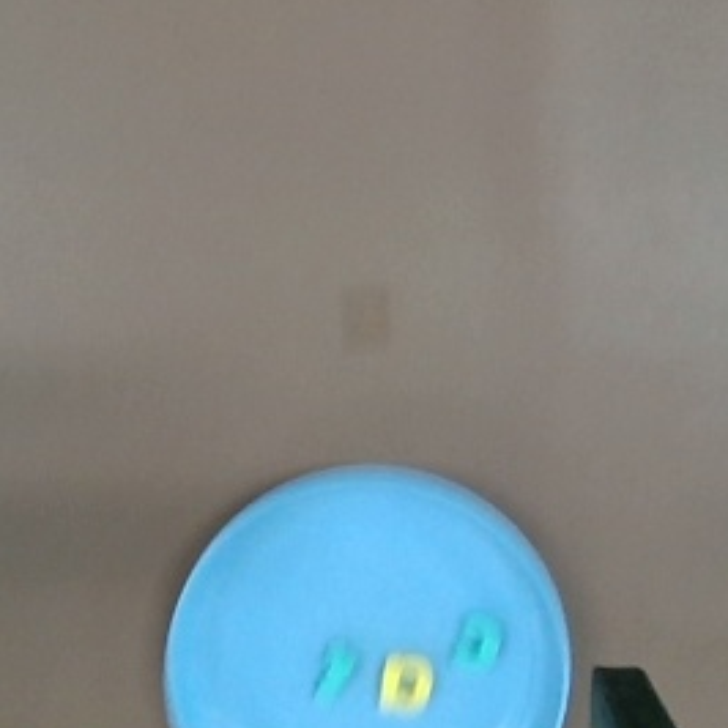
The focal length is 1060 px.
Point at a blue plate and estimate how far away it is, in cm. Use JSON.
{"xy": [370, 666], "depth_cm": 53.7}
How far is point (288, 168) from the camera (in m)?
0.54
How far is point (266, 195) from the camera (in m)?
0.54
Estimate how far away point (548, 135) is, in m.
0.54
